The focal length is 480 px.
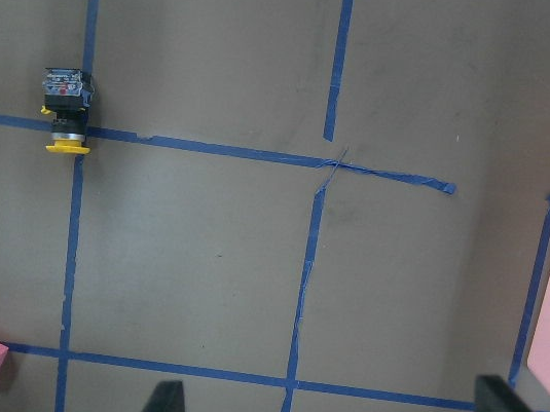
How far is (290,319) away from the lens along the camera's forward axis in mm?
495

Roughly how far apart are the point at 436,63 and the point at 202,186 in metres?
0.26

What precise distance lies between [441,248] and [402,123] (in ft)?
0.43

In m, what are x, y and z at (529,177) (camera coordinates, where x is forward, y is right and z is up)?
(0.470, 0.255, 0.029)

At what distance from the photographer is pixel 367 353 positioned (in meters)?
0.50

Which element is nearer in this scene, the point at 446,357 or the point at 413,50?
the point at 413,50

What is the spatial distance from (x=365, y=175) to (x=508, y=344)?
0.24m

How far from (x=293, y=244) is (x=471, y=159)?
0.644ft

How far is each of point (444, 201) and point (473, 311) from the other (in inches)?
4.75

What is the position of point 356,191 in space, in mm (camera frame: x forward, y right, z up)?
(478, 82, 14)

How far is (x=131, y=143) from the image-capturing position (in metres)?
0.48

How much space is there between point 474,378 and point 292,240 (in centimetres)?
24.5

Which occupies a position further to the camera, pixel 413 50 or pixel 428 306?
pixel 428 306

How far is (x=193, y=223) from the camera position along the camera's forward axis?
19.18 inches

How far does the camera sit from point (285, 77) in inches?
18.38

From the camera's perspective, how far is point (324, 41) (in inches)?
18.18

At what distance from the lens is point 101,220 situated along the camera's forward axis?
0.49m

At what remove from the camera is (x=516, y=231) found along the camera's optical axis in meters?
0.48

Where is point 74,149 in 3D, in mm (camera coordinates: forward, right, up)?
(450, -186, 52)

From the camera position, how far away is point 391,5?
456 mm
